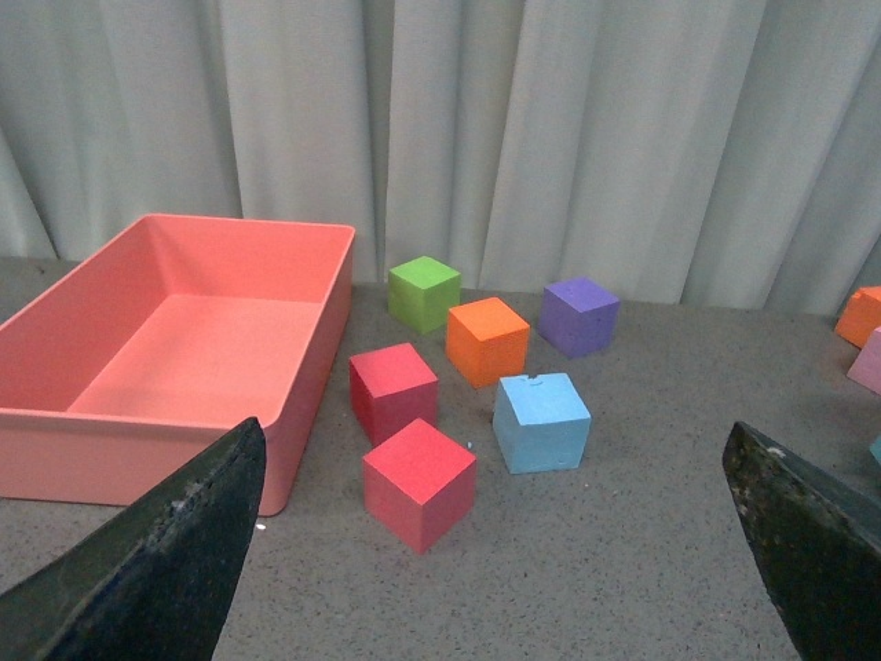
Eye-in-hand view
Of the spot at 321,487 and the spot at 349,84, the spot at 349,84 is higher.
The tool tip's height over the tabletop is 27.9 cm.
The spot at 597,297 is 6.4 cm above the tabletop.
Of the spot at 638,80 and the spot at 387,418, the spot at 387,418 is lower.
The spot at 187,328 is 0.0 cm above the tabletop.
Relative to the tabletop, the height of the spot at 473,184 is 13.7 cm.
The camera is 35.1 cm above the tabletop.
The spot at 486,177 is 14.6 cm above the tabletop.
